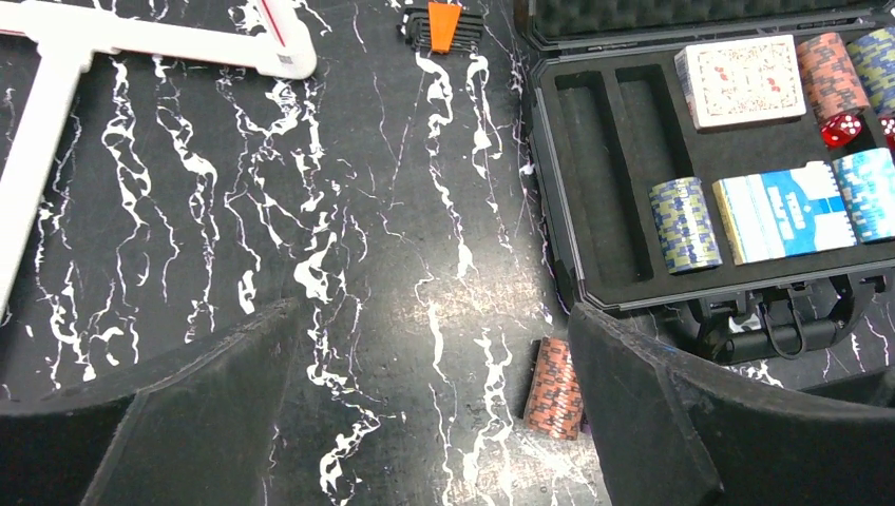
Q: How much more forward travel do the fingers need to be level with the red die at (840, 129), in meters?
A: 0.219 m
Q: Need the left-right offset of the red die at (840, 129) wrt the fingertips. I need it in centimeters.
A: right: 31.5 cm
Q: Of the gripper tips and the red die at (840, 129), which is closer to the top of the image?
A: the red die at (840, 129)
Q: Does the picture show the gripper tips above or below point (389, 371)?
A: above
